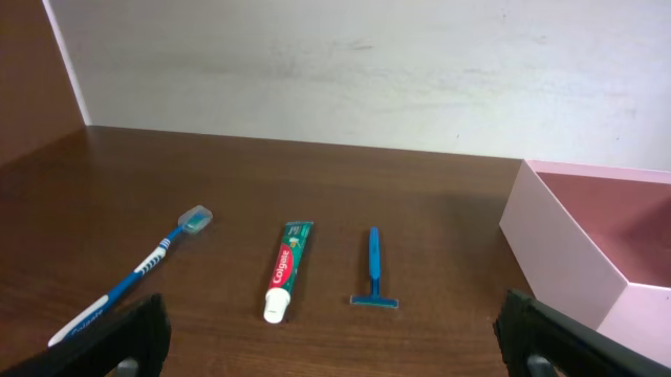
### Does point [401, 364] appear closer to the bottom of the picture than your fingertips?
yes

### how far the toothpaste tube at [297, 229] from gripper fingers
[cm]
28.7 centimeters

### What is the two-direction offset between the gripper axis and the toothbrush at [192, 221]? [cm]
left by 16.3 centimeters and down by 13.0 centimeters

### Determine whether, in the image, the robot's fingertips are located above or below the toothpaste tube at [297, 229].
below

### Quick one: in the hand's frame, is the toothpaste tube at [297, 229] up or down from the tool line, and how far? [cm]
down by 13.5 centimeters

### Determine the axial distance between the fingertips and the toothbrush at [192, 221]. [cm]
25.9 centimeters

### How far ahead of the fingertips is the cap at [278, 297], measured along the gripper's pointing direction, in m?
0.146 meters

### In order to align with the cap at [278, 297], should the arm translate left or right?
left

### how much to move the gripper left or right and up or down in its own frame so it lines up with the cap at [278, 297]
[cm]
left by 4.9 centimeters and down by 13.6 centimeters

